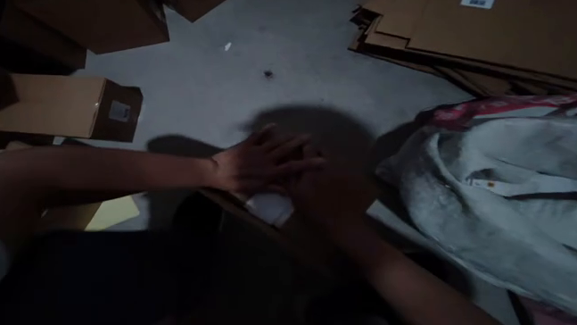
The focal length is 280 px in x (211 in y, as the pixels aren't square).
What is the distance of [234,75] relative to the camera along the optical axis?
25.21 inches

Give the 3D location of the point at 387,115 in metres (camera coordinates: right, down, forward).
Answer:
(0.212, -0.141, 0.665)

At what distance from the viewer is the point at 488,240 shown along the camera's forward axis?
16.40 inches

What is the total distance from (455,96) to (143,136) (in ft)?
2.38

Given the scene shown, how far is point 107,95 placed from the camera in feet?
1.53

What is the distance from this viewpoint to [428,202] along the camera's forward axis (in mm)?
429

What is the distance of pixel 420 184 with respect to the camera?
43.0 centimetres

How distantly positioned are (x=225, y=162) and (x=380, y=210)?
1.256ft

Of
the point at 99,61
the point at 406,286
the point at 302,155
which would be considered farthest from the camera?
the point at 99,61

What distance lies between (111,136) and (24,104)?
179mm

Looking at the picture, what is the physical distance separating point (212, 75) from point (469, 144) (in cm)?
52.9

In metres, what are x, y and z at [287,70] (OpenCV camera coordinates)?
(0.001, -0.291, 0.645)

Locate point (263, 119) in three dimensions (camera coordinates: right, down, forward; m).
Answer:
(-0.058, -0.130, 0.638)

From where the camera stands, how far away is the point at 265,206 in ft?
1.54

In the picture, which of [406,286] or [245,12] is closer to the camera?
[406,286]

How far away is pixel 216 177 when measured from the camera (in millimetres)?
415

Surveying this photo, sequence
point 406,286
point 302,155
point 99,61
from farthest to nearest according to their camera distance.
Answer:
point 99,61 > point 302,155 > point 406,286

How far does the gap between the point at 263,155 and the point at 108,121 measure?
34.2cm

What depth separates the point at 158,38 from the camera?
591 millimetres

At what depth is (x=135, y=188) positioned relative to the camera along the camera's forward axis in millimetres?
302

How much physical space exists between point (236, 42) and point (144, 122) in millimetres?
360

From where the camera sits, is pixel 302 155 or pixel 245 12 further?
pixel 245 12
